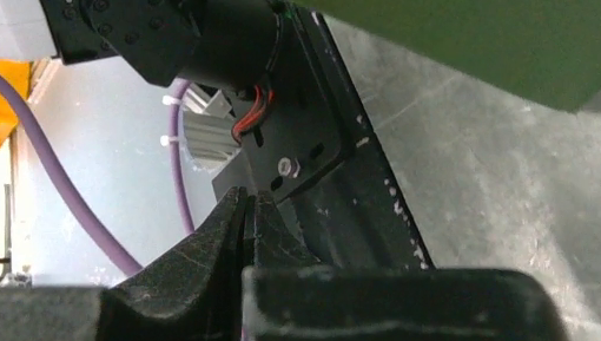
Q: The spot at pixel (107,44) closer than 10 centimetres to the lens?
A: no
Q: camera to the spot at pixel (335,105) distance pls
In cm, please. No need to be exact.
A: 28
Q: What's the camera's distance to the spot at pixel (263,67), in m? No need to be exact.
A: 0.30
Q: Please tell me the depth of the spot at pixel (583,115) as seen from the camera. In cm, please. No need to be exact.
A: 19
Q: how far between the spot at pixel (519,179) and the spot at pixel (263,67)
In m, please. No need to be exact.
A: 0.16
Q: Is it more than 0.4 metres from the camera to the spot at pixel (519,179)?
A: no
